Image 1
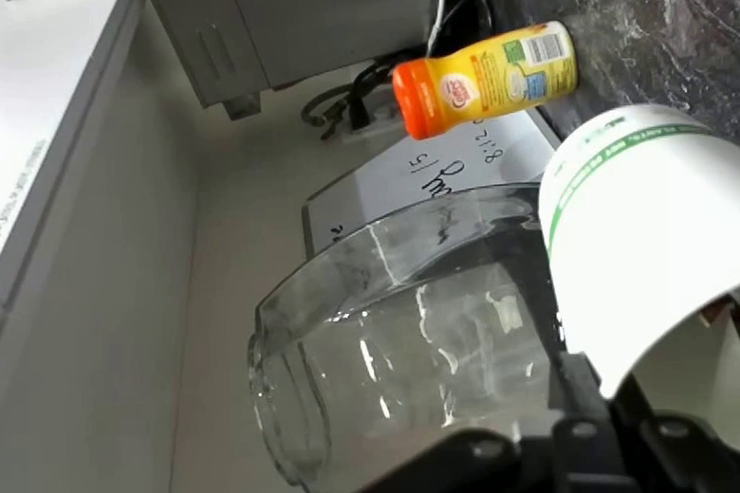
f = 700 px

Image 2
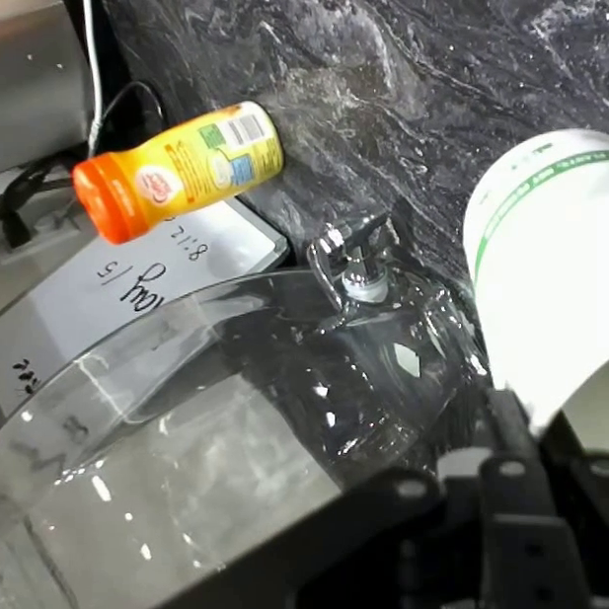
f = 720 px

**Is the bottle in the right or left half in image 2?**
Left

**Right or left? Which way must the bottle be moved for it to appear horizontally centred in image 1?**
Left

